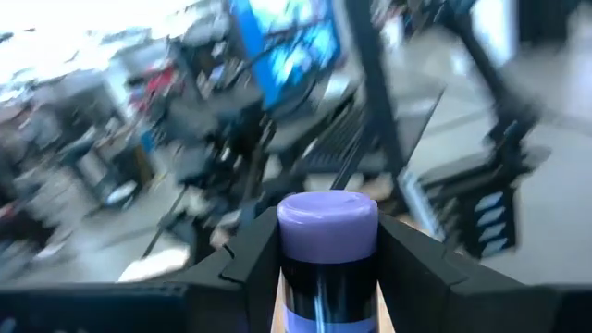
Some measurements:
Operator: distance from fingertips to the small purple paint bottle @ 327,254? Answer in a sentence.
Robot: It measures 24 mm.
